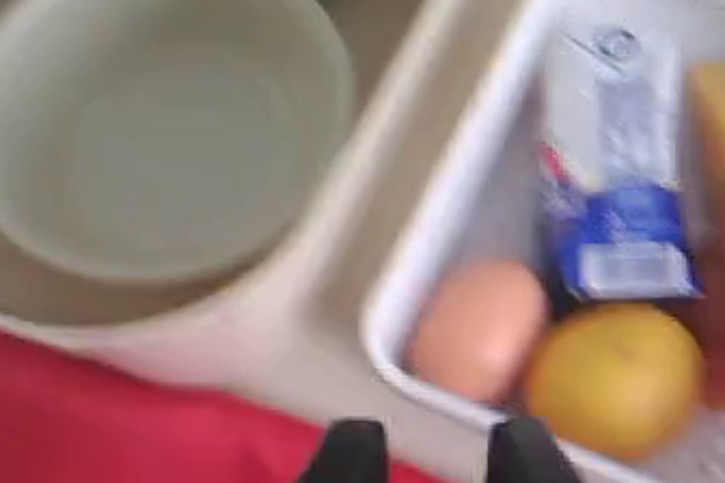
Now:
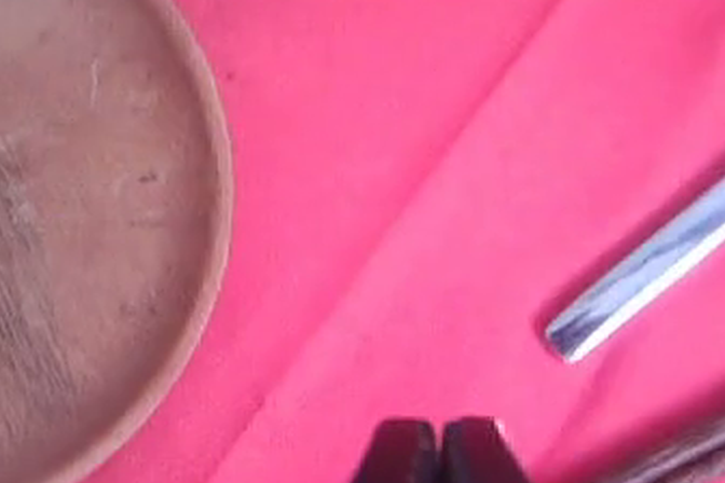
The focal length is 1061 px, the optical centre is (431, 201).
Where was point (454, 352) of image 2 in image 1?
out of view
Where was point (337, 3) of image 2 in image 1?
out of view
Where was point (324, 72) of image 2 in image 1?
out of view
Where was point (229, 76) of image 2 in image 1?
out of view
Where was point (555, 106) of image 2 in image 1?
out of view
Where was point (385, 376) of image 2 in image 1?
out of view
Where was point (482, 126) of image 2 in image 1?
out of view
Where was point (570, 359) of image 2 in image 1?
out of view
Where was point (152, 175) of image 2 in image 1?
out of view
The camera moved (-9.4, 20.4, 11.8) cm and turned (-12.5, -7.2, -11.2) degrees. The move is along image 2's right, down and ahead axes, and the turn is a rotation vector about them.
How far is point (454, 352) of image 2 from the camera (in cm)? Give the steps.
In image 1: out of view, so can't triangulate
Depth by eye ≈ 23.8 cm
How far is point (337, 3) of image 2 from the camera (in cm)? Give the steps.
In image 1: out of view, so can't triangulate
Depth by eye ≈ 25.0 cm
